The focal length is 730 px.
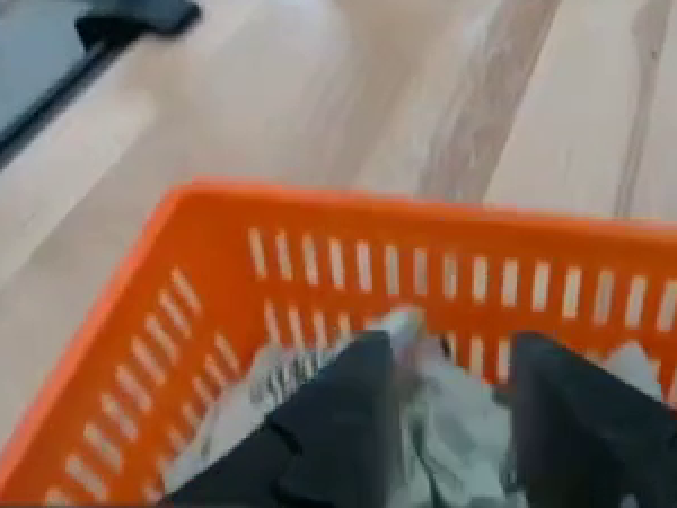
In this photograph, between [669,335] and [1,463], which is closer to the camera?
[1,463]

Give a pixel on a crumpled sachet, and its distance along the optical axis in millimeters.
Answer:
[438,445], 170 millimeters

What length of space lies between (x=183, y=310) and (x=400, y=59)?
6.79 inches

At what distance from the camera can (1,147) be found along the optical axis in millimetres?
304

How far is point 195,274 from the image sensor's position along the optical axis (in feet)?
0.60

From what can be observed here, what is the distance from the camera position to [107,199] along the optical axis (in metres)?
0.27

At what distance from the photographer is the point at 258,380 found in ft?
0.58

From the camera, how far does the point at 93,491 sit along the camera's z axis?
0.15 metres

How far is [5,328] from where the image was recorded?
9.25 inches

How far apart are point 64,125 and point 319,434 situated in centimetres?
27.1

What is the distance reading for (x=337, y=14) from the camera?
34.2 cm

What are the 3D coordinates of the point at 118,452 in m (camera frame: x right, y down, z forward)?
(-0.047, 0.043, 0.160)

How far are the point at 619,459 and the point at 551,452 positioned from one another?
0.02 meters

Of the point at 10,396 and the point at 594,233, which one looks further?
the point at 10,396

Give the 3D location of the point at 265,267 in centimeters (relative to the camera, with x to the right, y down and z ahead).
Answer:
(-1.8, 0.3, 18.8)

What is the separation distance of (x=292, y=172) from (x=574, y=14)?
0.15 m

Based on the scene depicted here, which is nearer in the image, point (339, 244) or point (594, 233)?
point (594, 233)

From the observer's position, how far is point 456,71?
29.8 cm
